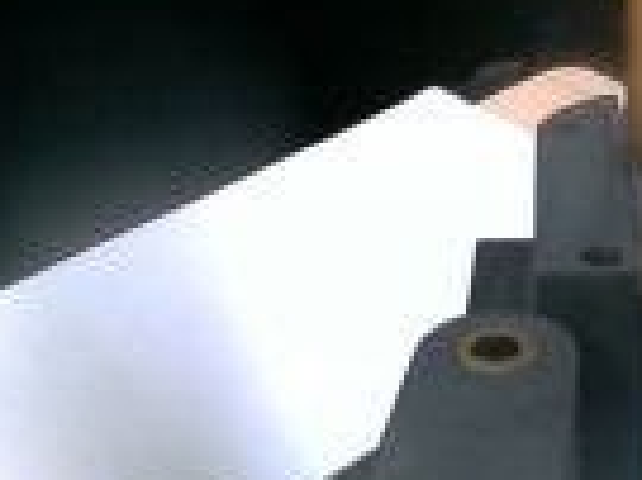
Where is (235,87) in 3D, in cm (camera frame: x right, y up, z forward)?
(-10.1, 19.5, 135.8)

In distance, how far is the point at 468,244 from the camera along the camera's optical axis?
497 millimetres

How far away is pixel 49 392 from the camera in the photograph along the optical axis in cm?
49.6

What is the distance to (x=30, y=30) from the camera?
4.008 feet

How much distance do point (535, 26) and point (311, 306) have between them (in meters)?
1.185

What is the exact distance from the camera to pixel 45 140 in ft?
4.196

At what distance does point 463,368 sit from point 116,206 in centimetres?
130.5

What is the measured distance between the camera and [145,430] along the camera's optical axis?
458 millimetres

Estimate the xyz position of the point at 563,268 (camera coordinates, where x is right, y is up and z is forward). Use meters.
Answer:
(0.018, -0.002, 0.077)

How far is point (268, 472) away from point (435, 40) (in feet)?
3.764

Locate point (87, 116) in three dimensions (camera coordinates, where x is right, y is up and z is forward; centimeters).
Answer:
(-25.9, 14.8, 128.9)

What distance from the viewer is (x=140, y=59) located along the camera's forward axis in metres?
1.289

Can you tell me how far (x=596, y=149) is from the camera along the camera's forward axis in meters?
0.096

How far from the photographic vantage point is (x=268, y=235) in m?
0.554

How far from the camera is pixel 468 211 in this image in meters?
0.521
